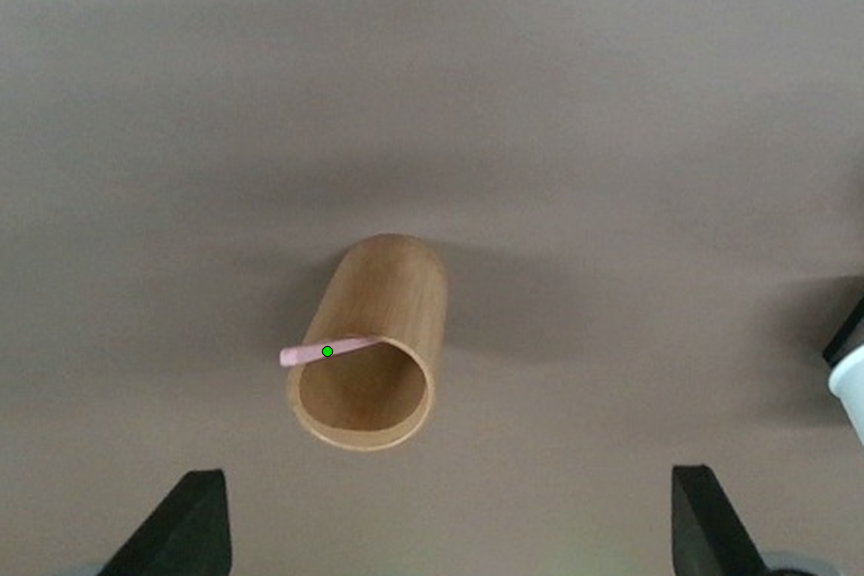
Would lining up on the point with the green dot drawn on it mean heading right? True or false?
false
